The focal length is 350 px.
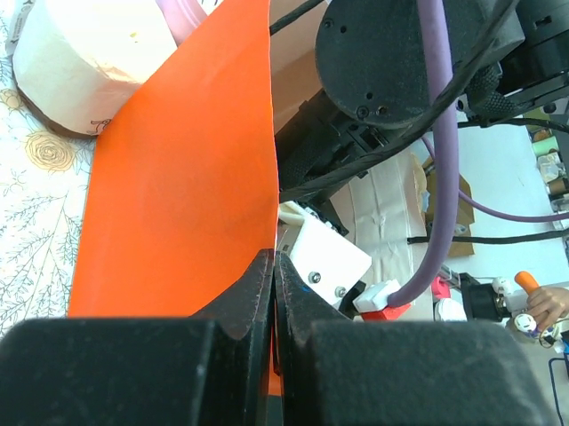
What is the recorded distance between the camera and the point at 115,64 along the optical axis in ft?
0.890

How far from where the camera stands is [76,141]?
1.153 feet

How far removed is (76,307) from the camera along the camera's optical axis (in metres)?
0.294

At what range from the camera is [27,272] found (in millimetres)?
294

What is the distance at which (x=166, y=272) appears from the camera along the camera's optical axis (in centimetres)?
19.7

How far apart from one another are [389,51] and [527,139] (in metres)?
2.705

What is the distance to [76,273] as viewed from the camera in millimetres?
314

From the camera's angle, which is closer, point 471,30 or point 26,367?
point 26,367

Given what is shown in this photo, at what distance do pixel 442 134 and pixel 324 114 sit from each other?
4.00 inches

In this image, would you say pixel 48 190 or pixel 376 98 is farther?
pixel 48 190

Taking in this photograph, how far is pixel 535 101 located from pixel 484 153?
258.3 centimetres

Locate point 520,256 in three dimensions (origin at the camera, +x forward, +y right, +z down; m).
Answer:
(2.152, 1.517, 0.254)

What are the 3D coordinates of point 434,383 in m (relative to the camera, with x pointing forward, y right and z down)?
(0.029, 0.013, 0.014)

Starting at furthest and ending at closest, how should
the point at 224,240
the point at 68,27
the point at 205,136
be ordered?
1. the point at 68,27
2. the point at 205,136
3. the point at 224,240

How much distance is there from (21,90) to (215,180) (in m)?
0.277

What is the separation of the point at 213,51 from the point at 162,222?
0.343 ft

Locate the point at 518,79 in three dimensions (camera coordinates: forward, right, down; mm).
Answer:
(178, 124, -71)

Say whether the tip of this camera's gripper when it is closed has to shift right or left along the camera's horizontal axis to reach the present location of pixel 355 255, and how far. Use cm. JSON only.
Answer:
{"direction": "right", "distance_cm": 3.9}

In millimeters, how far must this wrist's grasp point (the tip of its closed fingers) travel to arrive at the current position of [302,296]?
59

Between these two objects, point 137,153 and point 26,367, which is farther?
point 137,153

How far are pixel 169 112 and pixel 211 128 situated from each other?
6.2 cm

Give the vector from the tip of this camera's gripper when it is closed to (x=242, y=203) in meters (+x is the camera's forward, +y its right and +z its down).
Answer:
(0.012, -0.015, -0.024)

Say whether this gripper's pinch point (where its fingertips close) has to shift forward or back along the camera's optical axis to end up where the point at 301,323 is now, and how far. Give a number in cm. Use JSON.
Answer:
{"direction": "back", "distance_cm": 7.7}

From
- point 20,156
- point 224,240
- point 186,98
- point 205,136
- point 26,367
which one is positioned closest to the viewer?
point 26,367

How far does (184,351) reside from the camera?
0.031m

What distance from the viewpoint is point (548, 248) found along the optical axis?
2.086 meters

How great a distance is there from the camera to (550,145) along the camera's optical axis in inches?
86.27
